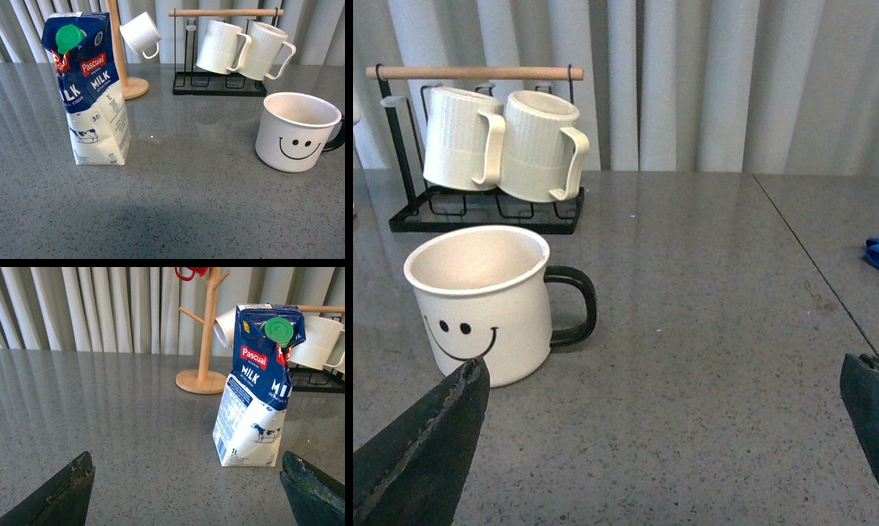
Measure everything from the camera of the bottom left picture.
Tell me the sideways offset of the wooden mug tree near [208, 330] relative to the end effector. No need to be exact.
right by 3 in

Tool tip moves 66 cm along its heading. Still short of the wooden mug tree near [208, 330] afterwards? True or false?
false

